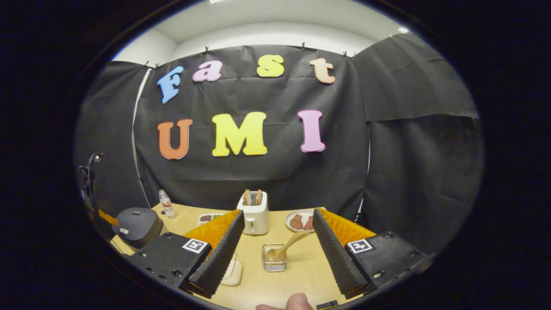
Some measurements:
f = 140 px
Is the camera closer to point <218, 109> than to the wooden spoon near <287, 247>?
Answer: No.
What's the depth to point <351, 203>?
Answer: 0.910 meters.
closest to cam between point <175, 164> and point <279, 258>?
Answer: Point <279, 258>.
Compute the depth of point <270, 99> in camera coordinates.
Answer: 0.859 meters.
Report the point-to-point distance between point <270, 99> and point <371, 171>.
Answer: 0.928 meters.
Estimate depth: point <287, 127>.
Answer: 0.871 meters.
